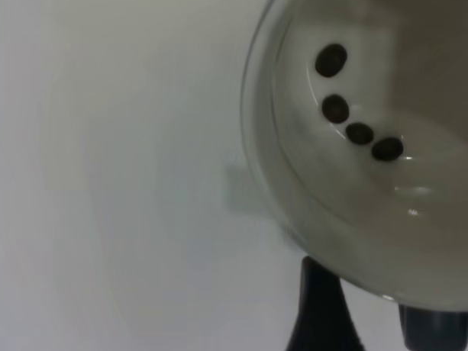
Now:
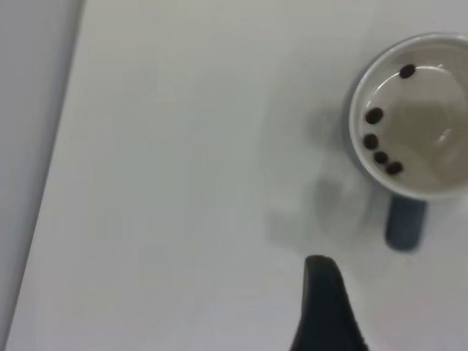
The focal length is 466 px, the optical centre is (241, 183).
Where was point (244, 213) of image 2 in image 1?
[209, 89]
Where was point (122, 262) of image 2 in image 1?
[62, 229]
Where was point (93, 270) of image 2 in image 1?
[30, 251]
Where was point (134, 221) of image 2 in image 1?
[49, 163]
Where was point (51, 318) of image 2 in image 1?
[11, 327]
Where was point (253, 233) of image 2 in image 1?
[236, 118]
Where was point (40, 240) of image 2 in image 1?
out of view
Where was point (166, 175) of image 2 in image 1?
[60, 70]
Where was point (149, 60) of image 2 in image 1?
out of view
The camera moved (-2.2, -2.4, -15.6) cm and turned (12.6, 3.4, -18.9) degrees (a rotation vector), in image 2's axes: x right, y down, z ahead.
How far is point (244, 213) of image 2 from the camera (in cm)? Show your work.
Match in image 1: (209, 89)
Lens distortion: small
Corrected for the turn = (209, 89) rotated by (-12.6, -3.4, 18.9) degrees = (198, 181)
Parallax in x = 198 - 244 = -46 px
Pixels from centre = 198 - 241 = -43 px
Depth = (focal length · move right - pixels from centre · move ahead) / parallax = (466 · (-2.2) - (-43) · (-15.6)) / (-46) = (-1025.2 - 670.8) / (-46) = -1696 / (-46) = 36.9 cm
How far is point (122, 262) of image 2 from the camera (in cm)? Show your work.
Match in image 1: (62, 229)
Lens distortion: small
Corrected for the turn = (62, 229) rotated by (-12.6, -3.4, 18.9) degrees = (0, 267)
Parallax in x = 0 - 122 = -122 px
Pixels from centre = 0 - 241 = -241 px
Depth = (focal length · move right - pixels from centre · move ahead) / parallax = (466 · (-2.2) - (-241) · (-15.6)) / (-122) = (-1025.2 - 3759.6) / (-122) = -4784.8 / (-122) = 39.2 cm
